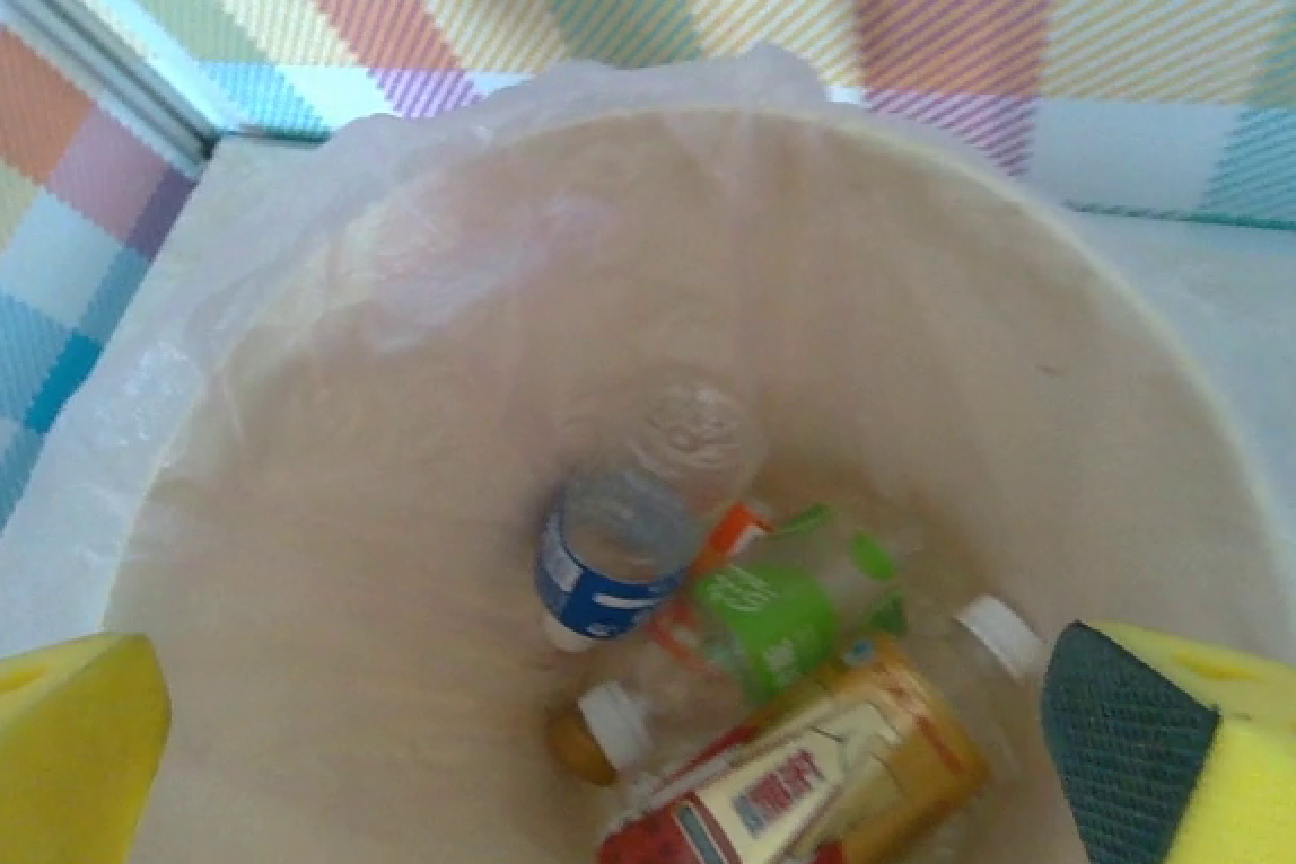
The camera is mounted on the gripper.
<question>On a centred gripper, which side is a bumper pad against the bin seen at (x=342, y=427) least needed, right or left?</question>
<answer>right</answer>
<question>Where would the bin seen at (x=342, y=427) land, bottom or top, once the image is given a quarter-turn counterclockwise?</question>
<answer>bottom</answer>
